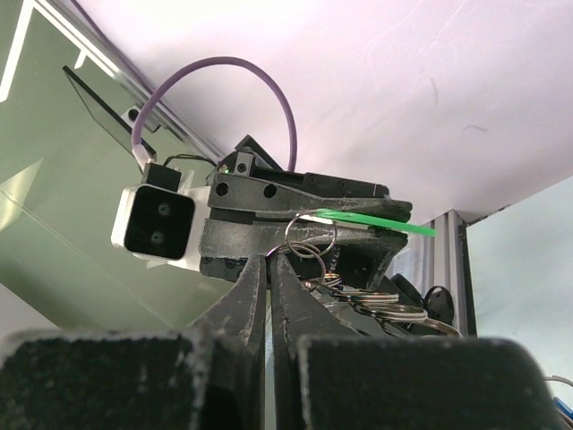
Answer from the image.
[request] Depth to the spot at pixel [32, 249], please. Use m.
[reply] Around 1.817m.
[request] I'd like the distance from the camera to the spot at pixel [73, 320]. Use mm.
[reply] Around 2048mm.
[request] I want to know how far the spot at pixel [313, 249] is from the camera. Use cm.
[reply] Around 18.8cm.
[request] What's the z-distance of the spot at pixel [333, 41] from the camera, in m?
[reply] Around 0.637m.
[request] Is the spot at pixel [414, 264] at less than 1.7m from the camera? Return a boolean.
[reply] True
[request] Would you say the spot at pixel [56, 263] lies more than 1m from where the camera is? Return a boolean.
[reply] True
